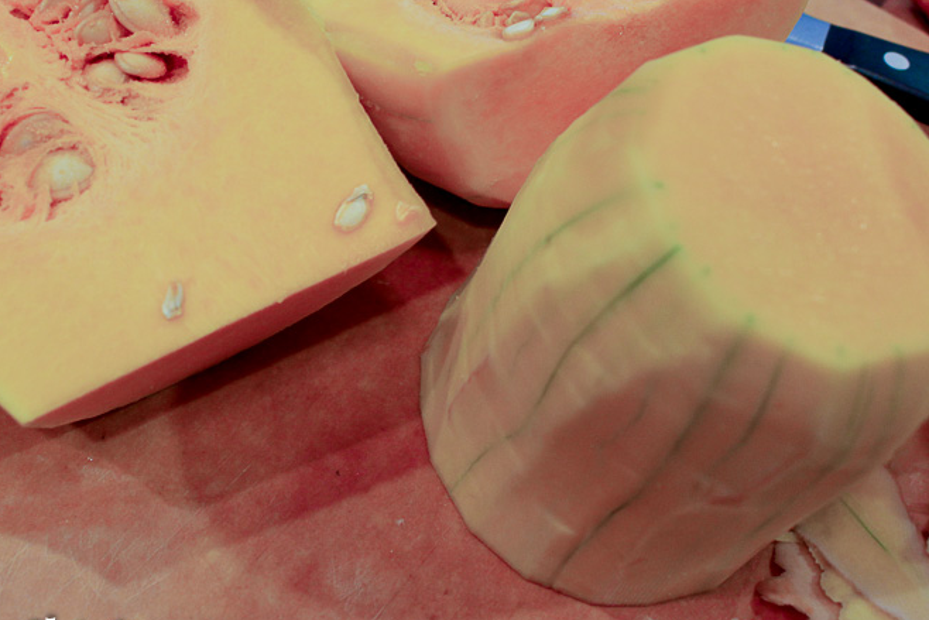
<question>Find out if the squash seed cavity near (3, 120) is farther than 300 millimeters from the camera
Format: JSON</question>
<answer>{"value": false}</answer>
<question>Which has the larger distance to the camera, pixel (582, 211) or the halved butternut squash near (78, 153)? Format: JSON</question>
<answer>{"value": "halved butternut squash near (78, 153)"}</answer>
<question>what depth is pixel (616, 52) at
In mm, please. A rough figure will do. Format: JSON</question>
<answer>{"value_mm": 252}</answer>
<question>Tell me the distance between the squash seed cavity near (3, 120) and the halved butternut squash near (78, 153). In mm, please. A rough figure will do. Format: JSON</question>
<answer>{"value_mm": 15}</answer>
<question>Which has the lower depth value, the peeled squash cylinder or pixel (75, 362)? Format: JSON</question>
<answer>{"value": "peeled squash cylinder"}</answer>
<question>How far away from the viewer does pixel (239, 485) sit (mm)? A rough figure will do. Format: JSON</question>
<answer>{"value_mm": 230}</answer>
